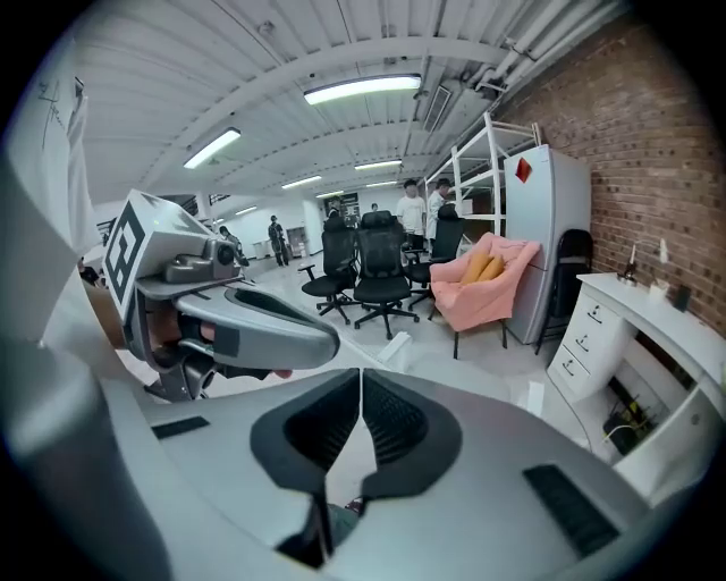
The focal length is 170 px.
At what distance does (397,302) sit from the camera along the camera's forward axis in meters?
2.043

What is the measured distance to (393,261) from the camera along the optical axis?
177.5 cm

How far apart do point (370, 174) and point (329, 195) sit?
4.600ft

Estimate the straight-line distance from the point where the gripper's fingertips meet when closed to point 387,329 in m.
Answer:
1.502

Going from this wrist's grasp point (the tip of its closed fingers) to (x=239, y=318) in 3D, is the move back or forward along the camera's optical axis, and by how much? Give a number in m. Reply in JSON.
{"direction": "back", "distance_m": 0.028}

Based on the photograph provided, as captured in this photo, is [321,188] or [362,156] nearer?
[362,156]

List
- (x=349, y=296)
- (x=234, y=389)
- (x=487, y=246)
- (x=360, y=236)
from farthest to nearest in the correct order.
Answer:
(x=349, y=296)
(x=360, y=236)
(x=487, y=246)
(x=234, y=389)

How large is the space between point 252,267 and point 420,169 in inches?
235.16

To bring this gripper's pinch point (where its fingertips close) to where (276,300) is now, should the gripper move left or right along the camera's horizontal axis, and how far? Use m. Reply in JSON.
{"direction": "left", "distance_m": 0.073}

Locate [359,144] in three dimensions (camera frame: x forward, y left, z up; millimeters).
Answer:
(3304, 100, 3254)

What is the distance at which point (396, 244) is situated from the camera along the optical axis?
1740mm

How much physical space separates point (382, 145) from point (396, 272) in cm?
368.3

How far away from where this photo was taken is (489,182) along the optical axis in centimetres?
155.6

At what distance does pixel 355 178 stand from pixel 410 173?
166.0 cm

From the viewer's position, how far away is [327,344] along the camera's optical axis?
97 millimetres

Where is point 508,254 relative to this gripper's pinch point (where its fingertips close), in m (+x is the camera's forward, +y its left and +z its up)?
(0.974, -1.127, 0.292)

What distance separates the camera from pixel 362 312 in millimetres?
2033

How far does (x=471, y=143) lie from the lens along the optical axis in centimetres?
138.5

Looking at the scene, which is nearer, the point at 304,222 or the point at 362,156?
the point at 362,156

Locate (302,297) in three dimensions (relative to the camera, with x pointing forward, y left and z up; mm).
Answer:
(2717, 1000, -198)

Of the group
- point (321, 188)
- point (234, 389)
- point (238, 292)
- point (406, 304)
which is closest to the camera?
point (238, 292)

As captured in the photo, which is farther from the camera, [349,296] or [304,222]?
[304,222]

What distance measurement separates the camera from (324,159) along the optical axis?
383.9cm

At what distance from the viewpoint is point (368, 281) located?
1761 mm

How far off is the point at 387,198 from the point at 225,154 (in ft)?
13.971

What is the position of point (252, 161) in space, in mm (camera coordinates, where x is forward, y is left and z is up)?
(2916, 2459, 2752)

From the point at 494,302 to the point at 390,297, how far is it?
2.589 ft
